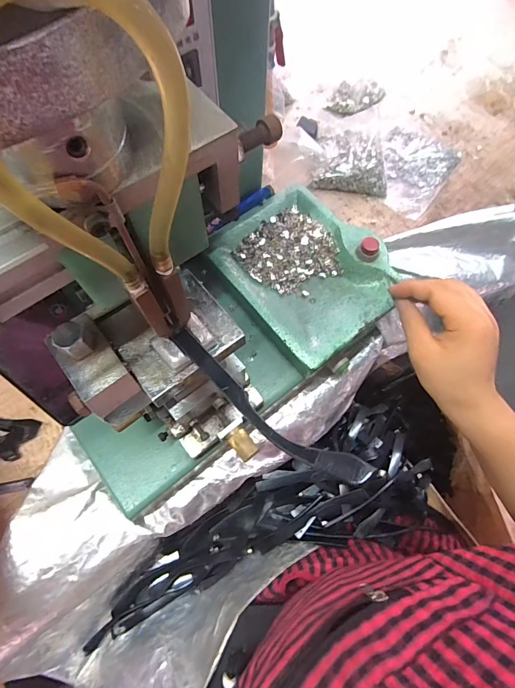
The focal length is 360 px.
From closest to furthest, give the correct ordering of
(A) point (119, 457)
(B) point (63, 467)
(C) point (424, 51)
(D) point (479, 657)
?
(D) point (479, 657) → (A) point (119, 457) → (B) point (63, 467) → (C) point (424, 51)

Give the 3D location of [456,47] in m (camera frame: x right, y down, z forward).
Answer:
(0.476, -0.709, 0.871)

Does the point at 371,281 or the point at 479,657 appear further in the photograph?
the point at 371,281

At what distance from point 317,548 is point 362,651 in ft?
0.774

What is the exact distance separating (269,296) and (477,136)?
0.662 metres

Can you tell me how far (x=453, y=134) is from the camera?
0.724 meters

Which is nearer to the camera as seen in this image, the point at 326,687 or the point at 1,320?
the point at 1,320

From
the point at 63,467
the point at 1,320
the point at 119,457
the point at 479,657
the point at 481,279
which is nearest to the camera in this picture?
the point at 1,320

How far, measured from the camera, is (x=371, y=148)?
61.5 centimetres

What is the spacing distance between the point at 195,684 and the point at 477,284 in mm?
590

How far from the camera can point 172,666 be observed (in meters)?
0.406

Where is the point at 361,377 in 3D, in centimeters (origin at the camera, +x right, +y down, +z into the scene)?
(13.3, 4.3, 46.8)

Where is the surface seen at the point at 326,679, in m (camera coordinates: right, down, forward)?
(0.041, 0.201, 0.218)

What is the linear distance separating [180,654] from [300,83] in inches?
36.30

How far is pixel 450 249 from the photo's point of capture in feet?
1.744

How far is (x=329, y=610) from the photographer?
266 millimetres

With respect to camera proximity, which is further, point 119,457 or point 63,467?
point 63,467

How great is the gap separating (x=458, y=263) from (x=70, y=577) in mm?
602

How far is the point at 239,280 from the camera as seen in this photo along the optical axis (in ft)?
1.337

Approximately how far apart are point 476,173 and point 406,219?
230 mm

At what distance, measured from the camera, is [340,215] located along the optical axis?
0.572 metres

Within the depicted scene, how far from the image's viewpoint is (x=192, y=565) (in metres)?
0.479

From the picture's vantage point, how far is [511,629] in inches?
8.27
